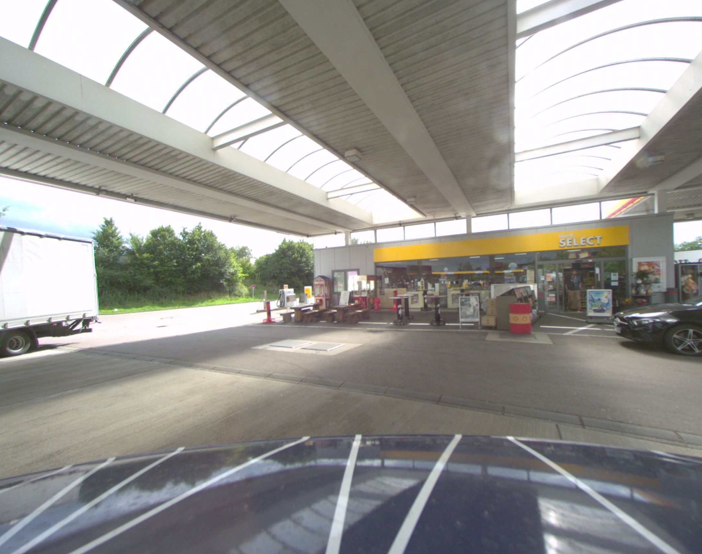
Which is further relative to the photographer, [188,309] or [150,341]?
[188,309]

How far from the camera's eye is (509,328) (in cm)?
908

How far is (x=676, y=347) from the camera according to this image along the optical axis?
5.77 metres

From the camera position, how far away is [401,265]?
17129 millimetres

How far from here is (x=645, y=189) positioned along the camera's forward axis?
435 inches

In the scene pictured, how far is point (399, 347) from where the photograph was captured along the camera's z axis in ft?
26.8

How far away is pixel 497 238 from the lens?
14203 millimetres

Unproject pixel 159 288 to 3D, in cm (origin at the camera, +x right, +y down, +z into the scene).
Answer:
(-1832, 112, 2871)

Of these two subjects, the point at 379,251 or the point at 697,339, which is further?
the point at 379,251

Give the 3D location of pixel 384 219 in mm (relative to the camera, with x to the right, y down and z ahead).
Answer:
(1860, -3152, 16438)

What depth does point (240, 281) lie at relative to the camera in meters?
36.1

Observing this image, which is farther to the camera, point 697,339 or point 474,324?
point 474,324

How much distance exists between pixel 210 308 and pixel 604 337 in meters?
27.2

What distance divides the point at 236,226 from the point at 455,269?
1695 cm

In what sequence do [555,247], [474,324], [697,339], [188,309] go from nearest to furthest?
[697,339]
[474,324]
[555,247]
[188,309]

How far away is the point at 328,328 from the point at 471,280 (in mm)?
14387

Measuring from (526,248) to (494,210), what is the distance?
2286mm

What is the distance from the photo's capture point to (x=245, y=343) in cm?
957

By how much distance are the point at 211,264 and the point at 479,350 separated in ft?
109

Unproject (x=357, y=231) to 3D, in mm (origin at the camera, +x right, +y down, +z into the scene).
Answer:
(395, -2802, 18443)

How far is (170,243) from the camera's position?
3016cm

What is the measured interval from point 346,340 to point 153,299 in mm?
25492

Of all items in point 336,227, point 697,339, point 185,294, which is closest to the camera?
point 697,339
